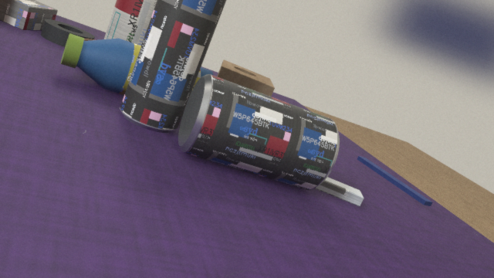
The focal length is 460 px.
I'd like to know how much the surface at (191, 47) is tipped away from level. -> 90 deg
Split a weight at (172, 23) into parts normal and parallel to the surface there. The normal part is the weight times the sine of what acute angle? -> 0 deg
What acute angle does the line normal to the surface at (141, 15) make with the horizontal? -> 0 deg
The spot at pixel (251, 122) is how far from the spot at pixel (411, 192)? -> 11.4 inches
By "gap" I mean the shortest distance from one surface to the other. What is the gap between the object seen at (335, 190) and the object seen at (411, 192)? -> 5.4 inches
